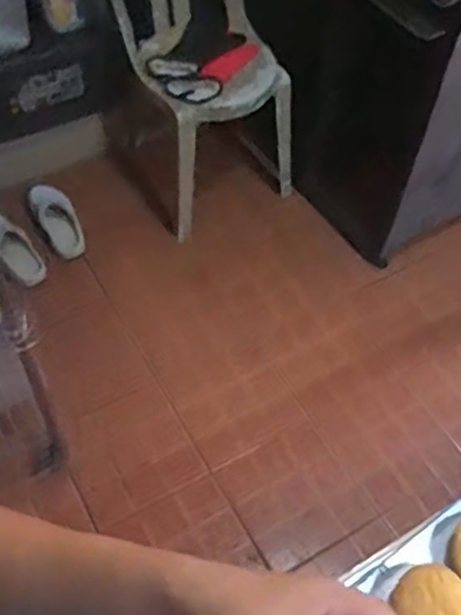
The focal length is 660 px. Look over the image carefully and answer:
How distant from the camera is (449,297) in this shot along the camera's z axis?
1891mm

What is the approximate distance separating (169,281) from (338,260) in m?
0.515

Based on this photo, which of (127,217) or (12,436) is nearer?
(12,436)

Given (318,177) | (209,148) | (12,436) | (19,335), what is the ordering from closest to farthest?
(19,335) < (12,436) < (318,177) < (209,148)

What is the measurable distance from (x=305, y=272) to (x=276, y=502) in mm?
701

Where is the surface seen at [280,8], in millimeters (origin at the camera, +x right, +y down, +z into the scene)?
(128, -756, 1709)

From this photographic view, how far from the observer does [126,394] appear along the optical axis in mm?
1694

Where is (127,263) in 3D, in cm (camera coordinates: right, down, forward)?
(-30.2, -12.9, 196.7)

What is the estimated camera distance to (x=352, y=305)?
1914 millimetres

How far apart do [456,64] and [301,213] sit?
785mm

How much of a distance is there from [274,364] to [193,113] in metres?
0.690

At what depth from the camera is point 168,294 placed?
1.910 metres

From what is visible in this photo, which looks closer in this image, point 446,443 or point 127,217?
point 446,443

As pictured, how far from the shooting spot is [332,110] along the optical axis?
1824 mm

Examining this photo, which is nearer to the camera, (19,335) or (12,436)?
(19,335)

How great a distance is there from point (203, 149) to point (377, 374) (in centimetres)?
97.7

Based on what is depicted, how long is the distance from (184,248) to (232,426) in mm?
603

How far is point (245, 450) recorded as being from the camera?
5.498ft

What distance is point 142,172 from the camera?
7.151 ft

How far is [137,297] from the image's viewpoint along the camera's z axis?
191.0cm

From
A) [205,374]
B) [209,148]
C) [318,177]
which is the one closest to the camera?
[205,374]

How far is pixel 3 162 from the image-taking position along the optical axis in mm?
1946

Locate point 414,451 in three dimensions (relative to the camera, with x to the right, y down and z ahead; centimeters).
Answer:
(47.4, 37.0, 165.9)
